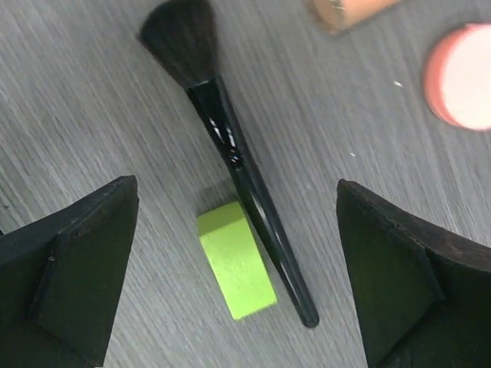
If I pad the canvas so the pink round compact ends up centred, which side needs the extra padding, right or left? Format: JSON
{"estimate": "right"}
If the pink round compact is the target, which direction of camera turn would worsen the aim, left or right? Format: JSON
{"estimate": "left"}
